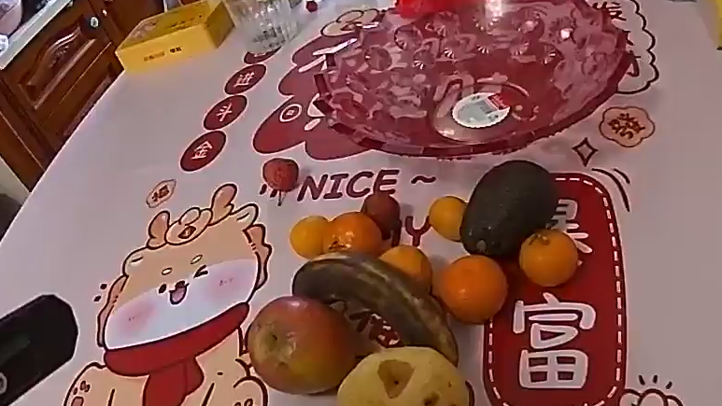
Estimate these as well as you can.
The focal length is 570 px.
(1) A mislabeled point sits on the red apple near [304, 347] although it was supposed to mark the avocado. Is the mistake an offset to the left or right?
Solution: left
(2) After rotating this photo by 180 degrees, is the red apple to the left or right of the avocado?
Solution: right
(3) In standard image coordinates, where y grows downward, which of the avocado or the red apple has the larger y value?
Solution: the red apple
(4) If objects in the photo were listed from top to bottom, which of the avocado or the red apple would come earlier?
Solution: the avocado
